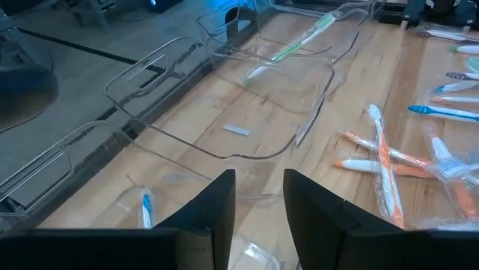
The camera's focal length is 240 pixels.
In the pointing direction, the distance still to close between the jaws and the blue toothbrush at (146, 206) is 147 millimetres.
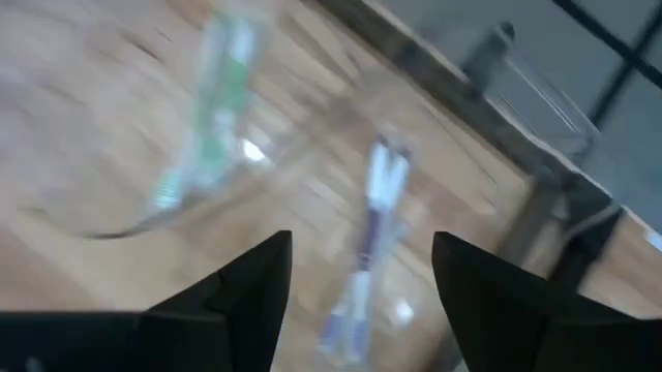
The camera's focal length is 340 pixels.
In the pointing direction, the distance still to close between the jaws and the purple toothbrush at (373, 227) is 171 millimetres.
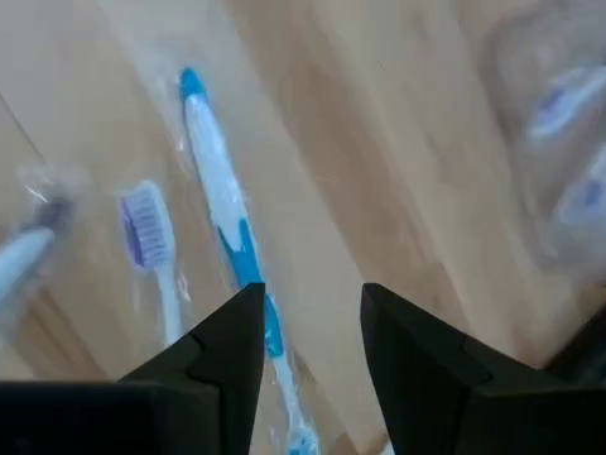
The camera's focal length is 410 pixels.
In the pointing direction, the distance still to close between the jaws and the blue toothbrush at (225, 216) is 55 millimetres.
